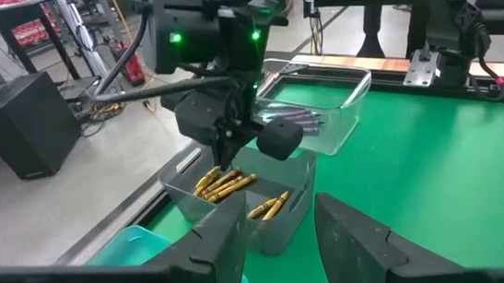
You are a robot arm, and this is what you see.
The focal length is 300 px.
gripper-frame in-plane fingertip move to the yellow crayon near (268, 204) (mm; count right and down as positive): 10, 164
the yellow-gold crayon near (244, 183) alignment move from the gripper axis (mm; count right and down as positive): -27, 156
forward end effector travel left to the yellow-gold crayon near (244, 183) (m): 0.34
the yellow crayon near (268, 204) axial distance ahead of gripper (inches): 11
